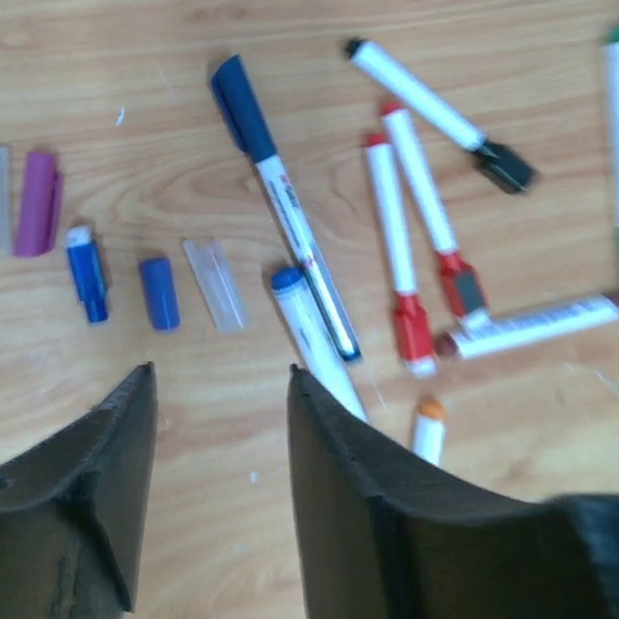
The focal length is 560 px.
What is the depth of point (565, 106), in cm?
25.6
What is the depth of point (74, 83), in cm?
22.0
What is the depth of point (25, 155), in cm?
22.3
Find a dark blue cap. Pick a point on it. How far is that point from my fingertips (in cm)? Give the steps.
Where the fingertips would meet: at (222, 380), depth ≈ 14.9 cm
Dark blue cap: at (231, 87), depth ≈ 22.1 cm
Ahead = object depth - fingertip depth = 22.1 - 14.9 = 7.2 cm
Right of the fingertips ≈ 0.3 cm
Down from the fingertips ≈ -10.8 cm
Straight-line distance = √(ahead² + right² + down²) = √(7.2² + 0.3² + (-10.8)²) = 13.0 cm
